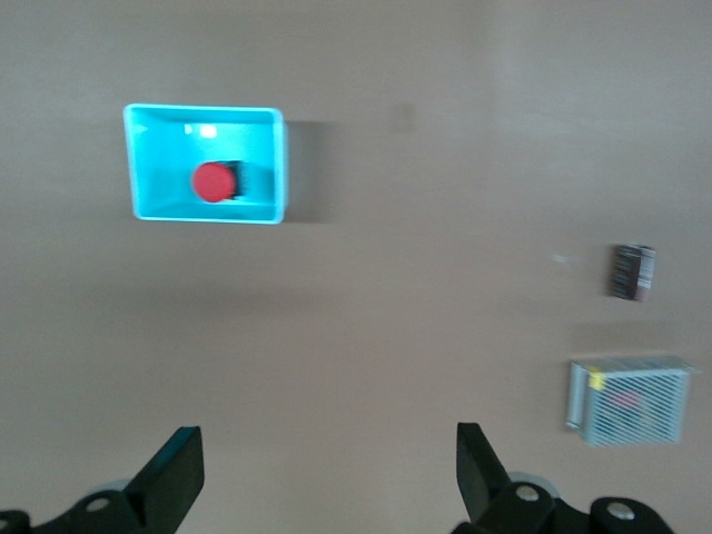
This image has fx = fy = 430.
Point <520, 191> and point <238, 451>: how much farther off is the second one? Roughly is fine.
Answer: Around 9 centimeters deeper.
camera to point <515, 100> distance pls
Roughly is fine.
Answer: It's about 46 centimeters away.
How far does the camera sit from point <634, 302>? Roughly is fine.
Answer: Looks like 52 centimeters.
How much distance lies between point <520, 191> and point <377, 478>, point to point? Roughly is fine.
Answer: It comes to 42 centimeters.
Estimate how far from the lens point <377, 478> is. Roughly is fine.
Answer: It's about 59 centimeters away.
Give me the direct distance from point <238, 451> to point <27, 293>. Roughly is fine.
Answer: My estimate is 33 centimeters.
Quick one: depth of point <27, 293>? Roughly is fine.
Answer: It's 52 centimeters away.
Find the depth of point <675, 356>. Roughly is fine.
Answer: 54 centimeters or so.
